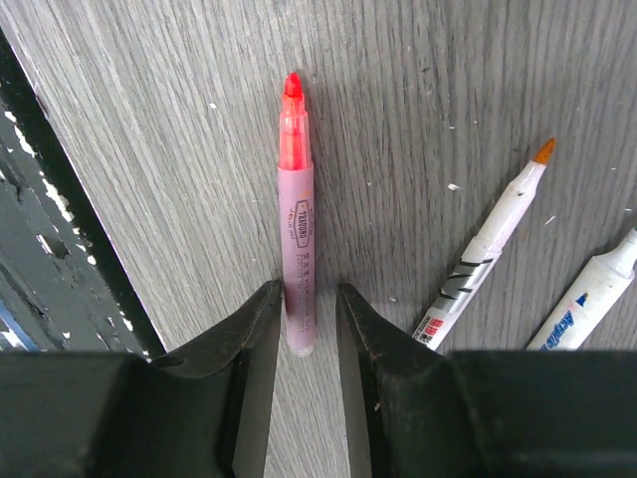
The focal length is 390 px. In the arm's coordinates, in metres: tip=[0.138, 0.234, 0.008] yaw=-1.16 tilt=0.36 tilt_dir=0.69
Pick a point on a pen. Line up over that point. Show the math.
Pen: pixel (483, 251)
Going straight down, the gripper lands at: (307, 290)
Gap right in the image ≈ 0.057 m
Gap up in the image ≈ 0.026 m
Image right, in the arm's axes = (cos(yaw), sin(yaw)) = (cos(-1.16), sin(-1.16)) = (0.399, -0.917)
Image up, in the arm's axes = (-sin(yaw), cos(yaw)) = (0.917, 0.399)
Move = gap right · image right + gap up · image up = 0.057 · (0.399, -0.917) + 0.026 · (0.917, 0.399) = (0.047, -0.042) m
Goal = tip + move = (0.138, 0.234) + (0.047, -0.042) = (0.185, 0.192) m
Length of the move = √(0.047² + (-0.042)²) = 0.063 m
Lined up to begin with (within 0.02 m)? 0.063 ≥ 0.02, so no
